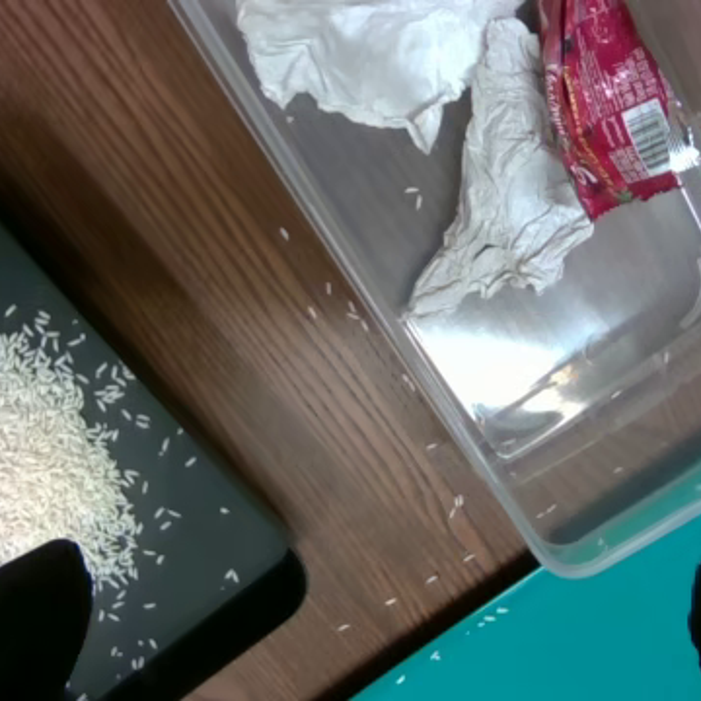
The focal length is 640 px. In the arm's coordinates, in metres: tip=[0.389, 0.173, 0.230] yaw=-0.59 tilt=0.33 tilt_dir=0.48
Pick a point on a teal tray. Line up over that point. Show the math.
Teal tray: pixel (575, 639)
Where the gripper would land: (318, 340)
Offset right in the image ~ 0.151 m
Offset up in the image ~ -0.182 m
Image right, in the arm's axes = (cos(yaw), sin(yaw)) = (cos(-0.59), sin(-0.59)) = (0.831, -0.556)
Image up, in the arm's axes = (-sin(yaw), cos(yaw)) = (0.556, 0.831)
Move = offset right * image right + offset up * image up = 0.151 * (0.831, -0.556) + (-0.182) * (0.556, 0.831) = (0.024, -0.235) m
Target = tip + move = (0.389, 0.173) + (0.024, -0.235) = (0.413, -0.062) m
Distance to move = sqrt(0.024**2 + (-0.235)**2) = 0.236 m
Already lined up (within 0.02 m)? 0.236 >= 0.02, so no
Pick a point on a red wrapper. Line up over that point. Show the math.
Red wrapper: pixel (610, 96)
Where the gripper would land: (318, 340)
Offset right in the image ~ 0.127 m
Offset up in the image ~ 0.115 m
Image right, in the arm's axes = (cos(yaw), sin(yaw)) = (cos(-0.59), sin(-0.59)) = (0.831, -0.556)
Image up, in the arm's axes = (-sin(yaw), cos(yaw)) = (0.556, 0.831)
Move = offset right * image right + offset up * image up = 0.127 * (0.831, -0.556) + 0.115 * (0.556, 0.831) = (0.169, 0.025) m
Target = tip + move = (0.389, 0.173) + (0.169, 0.025) = (0.558, 0.198) m
Distance to move = sqrt(0.169**2 + 0.025**2) = 0.171 m
Already lined up (within 0.02 m)? 0.171 >= 0.02, so no
